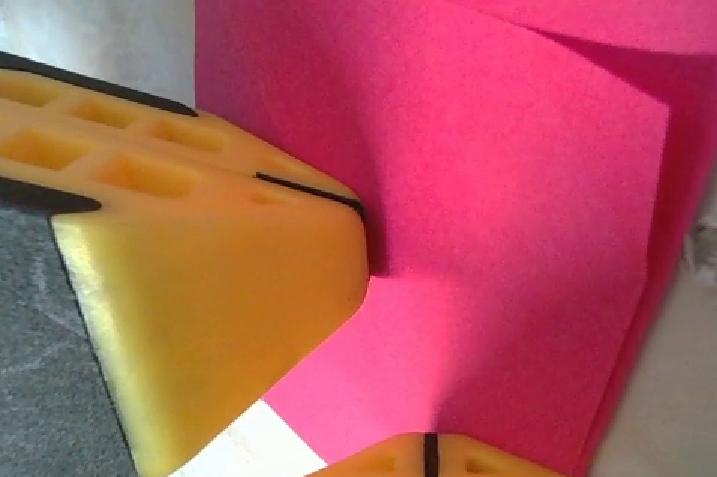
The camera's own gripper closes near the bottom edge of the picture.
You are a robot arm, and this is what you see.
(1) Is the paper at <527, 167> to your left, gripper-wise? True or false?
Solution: False
